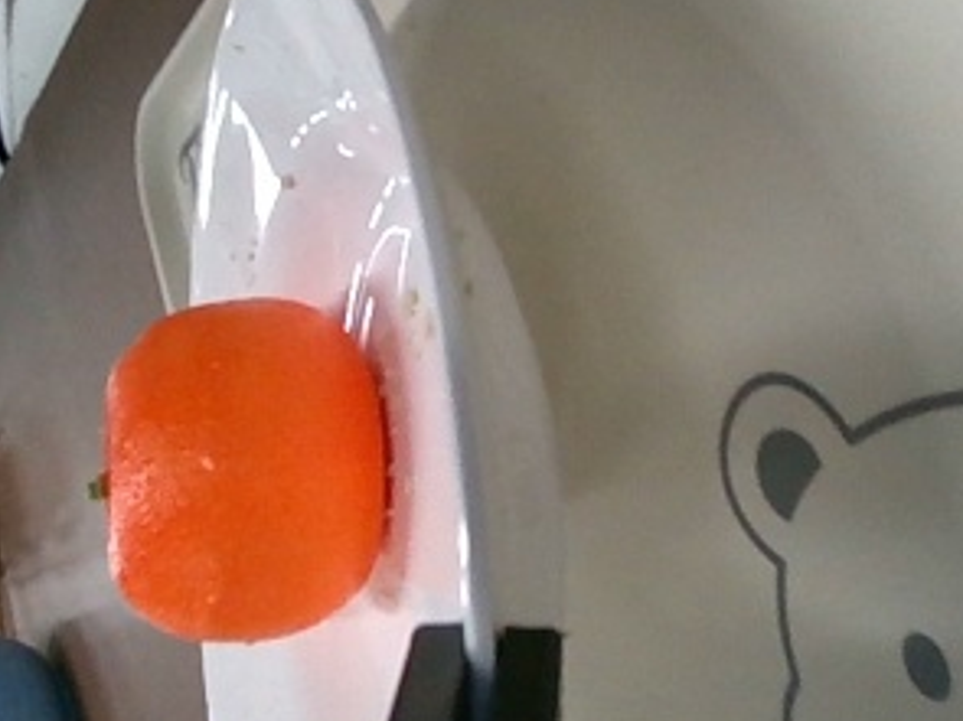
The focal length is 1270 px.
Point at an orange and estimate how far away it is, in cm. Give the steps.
Position in the image: (246, 429)
Edges: (246, 301), (246, 641)
Apparent size = 641 - 301 = 340 px
Physical size ~ 6.6 cm
Depth = focal length * physical size / apparent size = 1270 * 6.6 / 340 = 24.7 cm
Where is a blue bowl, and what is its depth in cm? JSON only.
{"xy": [4, 696], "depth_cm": 73.8}
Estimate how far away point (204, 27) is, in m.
0.390
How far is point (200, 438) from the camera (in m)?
0.237
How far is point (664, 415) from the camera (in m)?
0.242
